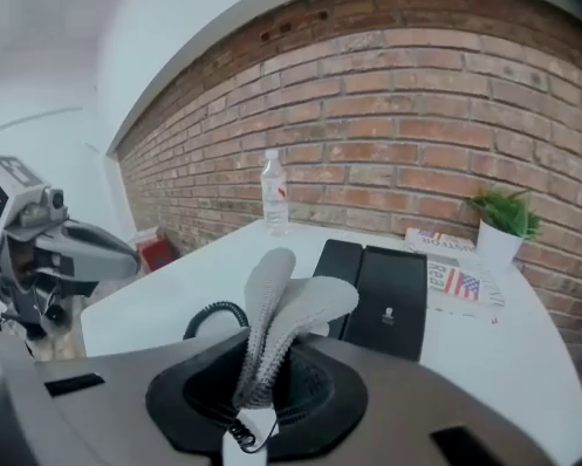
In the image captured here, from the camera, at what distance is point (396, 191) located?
42.3cm

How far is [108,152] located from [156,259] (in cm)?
171.6

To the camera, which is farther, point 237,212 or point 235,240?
point 237,212

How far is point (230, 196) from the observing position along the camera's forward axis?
71.8 centimetres

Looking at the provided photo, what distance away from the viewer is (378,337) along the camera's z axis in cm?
13.7

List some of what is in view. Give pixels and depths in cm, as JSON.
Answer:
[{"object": "telephone", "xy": [389, 299], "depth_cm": 15.9}, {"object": "cloth", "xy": [283, 299], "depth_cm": 10.3}]

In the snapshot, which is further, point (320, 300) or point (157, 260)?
point (157, 260)

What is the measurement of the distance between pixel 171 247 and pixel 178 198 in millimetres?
593

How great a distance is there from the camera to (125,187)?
1631mm

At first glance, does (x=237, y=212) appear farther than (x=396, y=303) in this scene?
Yes

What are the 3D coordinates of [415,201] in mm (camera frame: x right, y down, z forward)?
(312, -78, 408)

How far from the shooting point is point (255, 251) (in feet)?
1.397

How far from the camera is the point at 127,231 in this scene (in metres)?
1.803

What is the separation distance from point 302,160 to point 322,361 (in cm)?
52.7

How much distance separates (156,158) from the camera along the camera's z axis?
0.965m

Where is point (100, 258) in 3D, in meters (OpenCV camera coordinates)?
(-0.168, 0.021, 0.102)

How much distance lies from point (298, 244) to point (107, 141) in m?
2.323

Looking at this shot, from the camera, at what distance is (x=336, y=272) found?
0.196 meters
